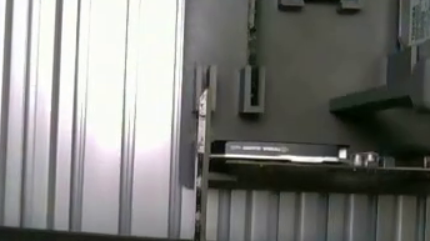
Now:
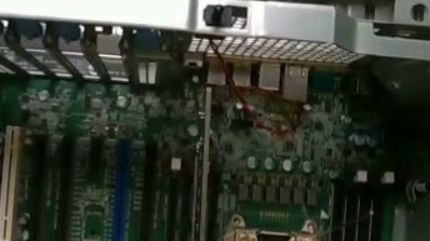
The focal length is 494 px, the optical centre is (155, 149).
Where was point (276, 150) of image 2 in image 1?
out of view
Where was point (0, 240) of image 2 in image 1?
out of view
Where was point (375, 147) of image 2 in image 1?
out of view
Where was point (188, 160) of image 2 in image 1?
out of view
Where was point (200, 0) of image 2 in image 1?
out of view
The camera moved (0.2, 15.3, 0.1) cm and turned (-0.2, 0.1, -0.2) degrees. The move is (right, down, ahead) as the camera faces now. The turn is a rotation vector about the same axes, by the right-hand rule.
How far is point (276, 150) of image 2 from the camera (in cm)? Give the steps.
Match in image 1: out of view, so can't triangulate
Depth by eye ≈ 37.3 cm
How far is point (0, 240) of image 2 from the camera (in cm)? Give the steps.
Match in image 1: out of view, so can't triangulate
Depth by eye ≈ 35.5 cm
